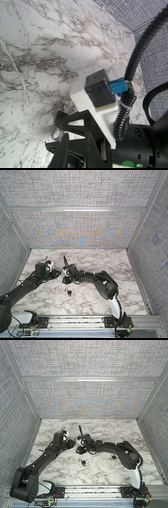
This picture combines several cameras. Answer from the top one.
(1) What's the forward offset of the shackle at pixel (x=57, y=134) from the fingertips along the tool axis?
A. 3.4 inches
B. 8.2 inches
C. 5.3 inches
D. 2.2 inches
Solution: A
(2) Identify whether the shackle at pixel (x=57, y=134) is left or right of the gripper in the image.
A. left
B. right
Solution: A
